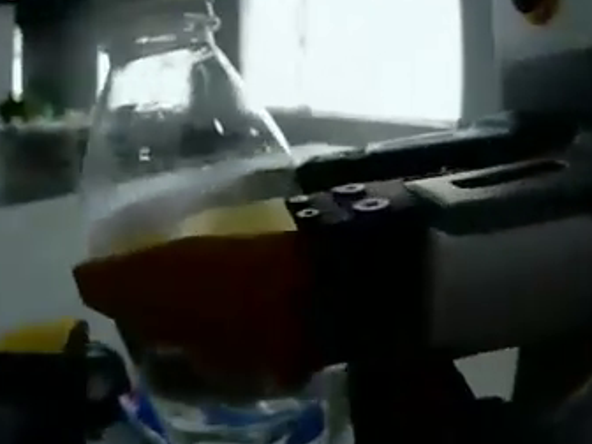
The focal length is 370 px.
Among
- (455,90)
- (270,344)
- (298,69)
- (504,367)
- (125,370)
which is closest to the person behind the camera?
(270,344)

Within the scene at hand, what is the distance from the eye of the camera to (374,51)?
2.198 m

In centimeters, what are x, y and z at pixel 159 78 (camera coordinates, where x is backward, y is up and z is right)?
(-7.4, 3.2, -3.0)

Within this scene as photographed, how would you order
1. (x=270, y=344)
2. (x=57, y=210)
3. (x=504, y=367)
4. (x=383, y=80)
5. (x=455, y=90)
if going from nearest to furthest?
(x=270, y=344), (x=504, y=367), (x=57, y=210), (x=455, y=90), (x=383, y=80)

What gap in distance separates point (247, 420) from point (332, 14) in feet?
8.598

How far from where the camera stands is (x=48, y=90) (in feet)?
14.078

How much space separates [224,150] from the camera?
2.96 inches

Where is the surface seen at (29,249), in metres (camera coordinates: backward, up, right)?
(-0.624, -0.075, -0.535)

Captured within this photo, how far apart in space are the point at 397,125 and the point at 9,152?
224.8 cm

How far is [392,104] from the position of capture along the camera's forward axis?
2.240 metres

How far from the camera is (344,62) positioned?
7.635 feet

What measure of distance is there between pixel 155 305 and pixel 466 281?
51 mm

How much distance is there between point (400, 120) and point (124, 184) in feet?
7.725

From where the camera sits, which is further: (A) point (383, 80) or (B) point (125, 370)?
(A) point (383, 80)

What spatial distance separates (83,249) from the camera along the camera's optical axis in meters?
0.669

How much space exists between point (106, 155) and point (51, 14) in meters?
5.939

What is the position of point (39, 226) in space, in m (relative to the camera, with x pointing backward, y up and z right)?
(-0.742, -0.030, -0.602)

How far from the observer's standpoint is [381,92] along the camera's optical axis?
225.5 centimetres

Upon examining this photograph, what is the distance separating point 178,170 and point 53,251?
72.9 centimetres

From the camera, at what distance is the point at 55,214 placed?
83.1 centimetres

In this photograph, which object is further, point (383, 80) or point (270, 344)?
point (383, 80)

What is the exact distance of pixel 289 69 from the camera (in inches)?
100.32
